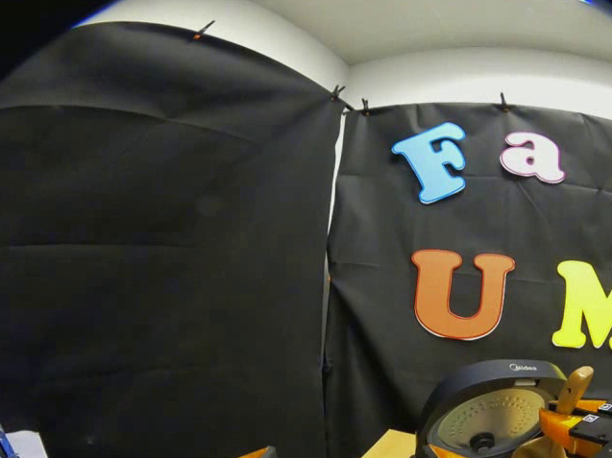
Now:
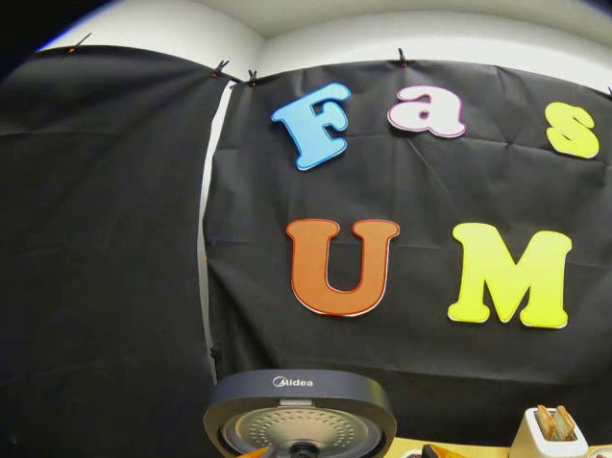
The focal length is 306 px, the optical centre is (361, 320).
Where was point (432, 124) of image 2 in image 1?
[538, 170]
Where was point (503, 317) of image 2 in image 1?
[596, 343]
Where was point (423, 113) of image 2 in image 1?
[529, 159]
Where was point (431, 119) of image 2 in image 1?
[536, 165]
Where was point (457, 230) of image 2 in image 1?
[561, 267]
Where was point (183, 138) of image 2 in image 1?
[311, 160]
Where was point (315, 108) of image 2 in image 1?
[434, 145]
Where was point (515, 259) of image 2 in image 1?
[606, 293]
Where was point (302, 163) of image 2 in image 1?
[424, 197]
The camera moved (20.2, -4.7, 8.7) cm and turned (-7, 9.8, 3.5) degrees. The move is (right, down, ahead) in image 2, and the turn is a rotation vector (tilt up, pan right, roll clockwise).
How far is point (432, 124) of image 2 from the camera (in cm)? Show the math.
Match in image 1: (538, 170)
Lens distortion: too large to triangulate
Depth ≈ 69.0 cm
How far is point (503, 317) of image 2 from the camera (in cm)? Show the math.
Match in image 1: (596, 343)
Lens distortion: too large to triangulate
Depth ≈ 74.6 cm
